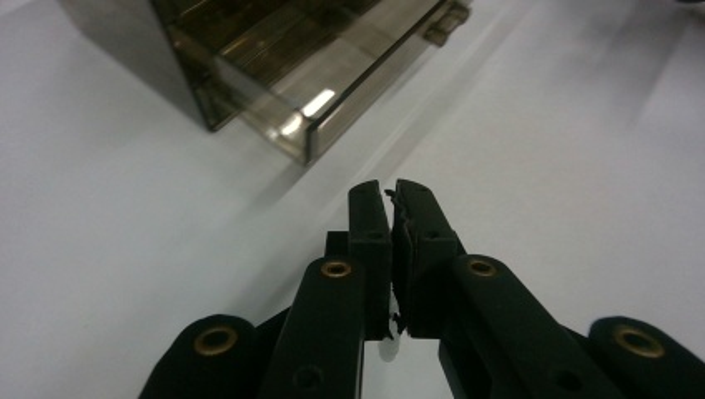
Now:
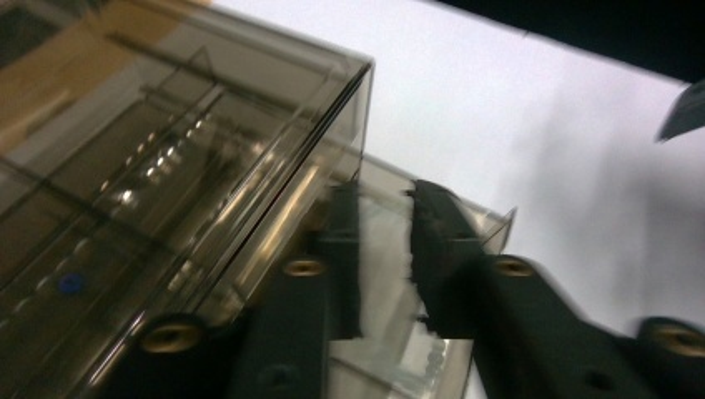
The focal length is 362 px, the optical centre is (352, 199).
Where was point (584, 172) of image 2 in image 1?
out of view
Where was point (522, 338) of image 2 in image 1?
on the gripper
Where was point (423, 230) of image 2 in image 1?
on the gripper
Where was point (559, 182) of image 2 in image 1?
out of view
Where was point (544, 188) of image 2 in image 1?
out of view
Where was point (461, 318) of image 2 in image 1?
on the gripper
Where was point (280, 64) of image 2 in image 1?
out of view
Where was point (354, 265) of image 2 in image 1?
on the gripper
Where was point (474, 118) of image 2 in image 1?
out of view
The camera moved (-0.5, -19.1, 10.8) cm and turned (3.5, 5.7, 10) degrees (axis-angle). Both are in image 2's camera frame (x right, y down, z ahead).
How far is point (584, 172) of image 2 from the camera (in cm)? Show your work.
Match in image 1: out of view, so can't triangulate
Estimated depth ≈ 23.7 cm
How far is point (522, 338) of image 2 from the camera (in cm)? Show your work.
Match in image 1: it moves with the camera, so can't triangulate
Estimated depth ≈ 5.5 cm
